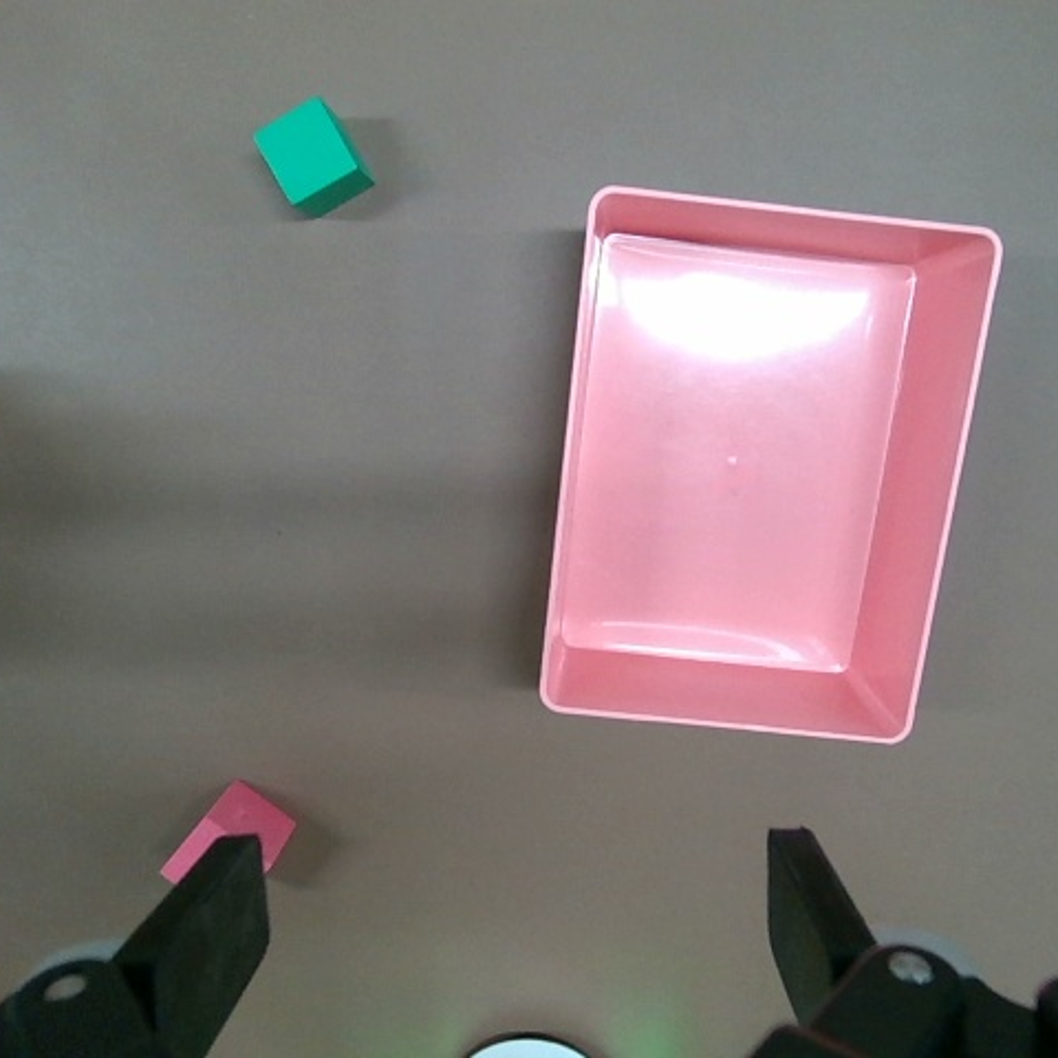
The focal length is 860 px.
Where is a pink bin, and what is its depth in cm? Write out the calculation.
Location: (955, 441)
Edge pixels: (738, 727), (797, 211)
Size in pixels = sqrt((797 - 738)^2 + (727 - 211)^2) = 519 px
Physical size ≈ 33.2 cm
Distance = focal length * physical size / size in pixels = 860 * 33.2 / 519 = 55.0 cm
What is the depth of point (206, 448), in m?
0.62
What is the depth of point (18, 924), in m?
0.71
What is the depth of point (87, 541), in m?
0.64
